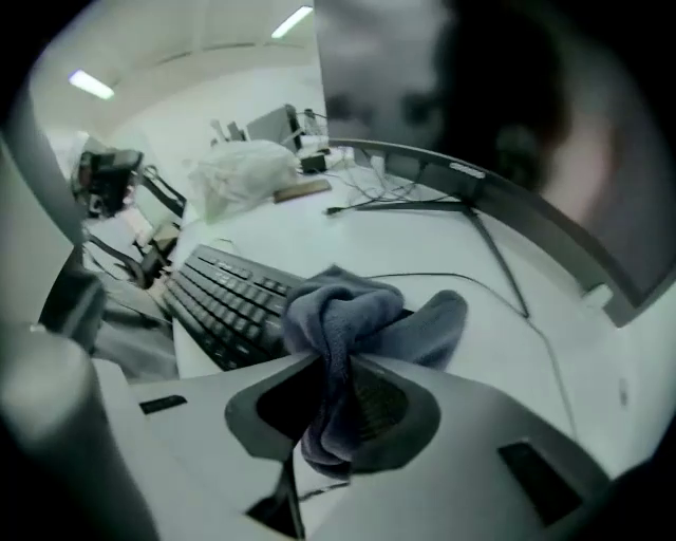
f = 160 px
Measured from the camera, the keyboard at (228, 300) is 7.1 in away.
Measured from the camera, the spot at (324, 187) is 14.6 in away.
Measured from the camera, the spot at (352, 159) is 18.2 in away.
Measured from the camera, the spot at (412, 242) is 9.1 in away.
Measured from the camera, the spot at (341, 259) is 9.0 in away.
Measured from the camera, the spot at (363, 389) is 3.3 in away.
